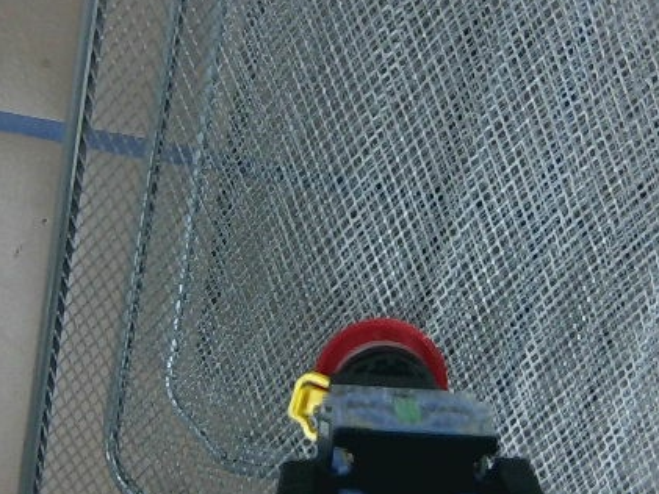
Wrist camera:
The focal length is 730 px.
Q: Determine whether the button at column 382, row 354 is positioned at a distance of less than 0.3 metres from the camera. Return a boolean.
A: True
Q: The spot at column 553, row 410 — depth?
A: 0.375 metres.
Q: camera to the spot at column 295, row 221 distance pls
A: 0.367 metres.
Q: How far away does the spot at column 625, row 38 sit from the point where this was shot?
A: 0.347 metres.
